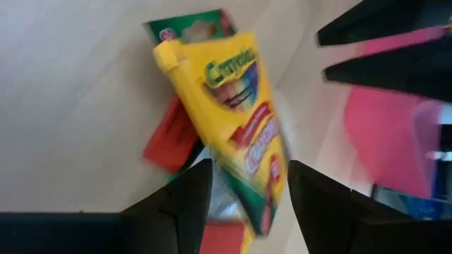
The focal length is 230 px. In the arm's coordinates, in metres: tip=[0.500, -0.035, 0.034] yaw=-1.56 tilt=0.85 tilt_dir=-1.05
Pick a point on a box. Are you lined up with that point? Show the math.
Box: at (236, 134)
Spot straight below the gripper: (244, 168)
Gap right in the image ~ -0.004 m
Gap up in the image ~ 0.016 m
Image right, in the arm's axes = (cos(yaw), sin(yaw)) = (cos(-1.56), sin(-1.56)) = (0.011, -1.000)
Image up, in the arm's axes = (-sin(yaw), cos(yaw)) = (1.000, 0.011)
Move = gap right * image right + gap up * image up = -0.004 * (0.011, -1.000) + 0.016 * (1.000, 0.011) = (0.016, 0.004) m
Target = tip + move = (0.500, -0.035) + (0.016, 0.004) = (0.516, -0.031) m
Length of the move = sqrt(0.016**2 + 0.004**2) = 0.016 m
Lined up (within 0.02 m)? 0.016 < 0.02, so yes
